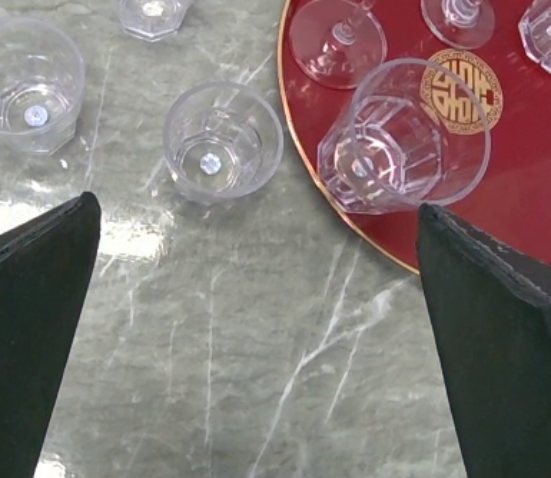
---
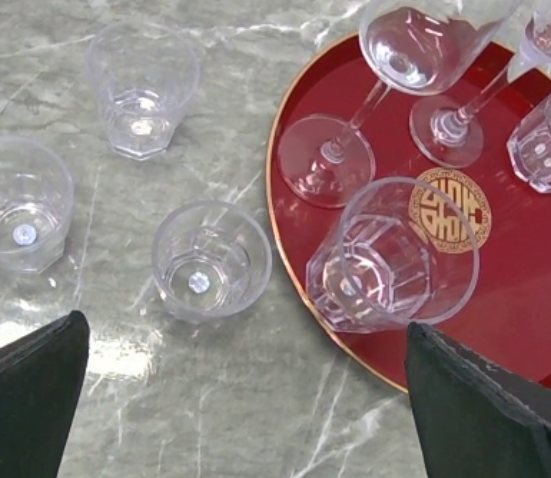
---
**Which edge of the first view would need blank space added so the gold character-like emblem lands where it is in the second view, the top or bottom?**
top

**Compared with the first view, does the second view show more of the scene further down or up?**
up

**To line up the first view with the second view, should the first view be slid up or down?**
down

